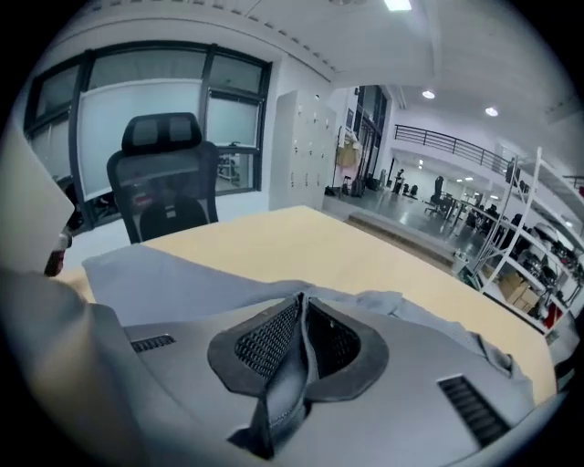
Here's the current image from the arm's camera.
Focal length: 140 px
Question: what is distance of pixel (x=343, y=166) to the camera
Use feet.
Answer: 9.8

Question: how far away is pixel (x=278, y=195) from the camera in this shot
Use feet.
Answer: 6.4

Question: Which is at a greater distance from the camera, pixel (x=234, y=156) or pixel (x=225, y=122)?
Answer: pixel (x=234, y=156)

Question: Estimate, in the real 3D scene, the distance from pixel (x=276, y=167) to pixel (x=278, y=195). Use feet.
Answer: 1.3

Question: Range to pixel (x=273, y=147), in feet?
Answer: 5.8

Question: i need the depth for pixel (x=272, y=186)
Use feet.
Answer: 6.5

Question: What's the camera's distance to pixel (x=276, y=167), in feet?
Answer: 5.9

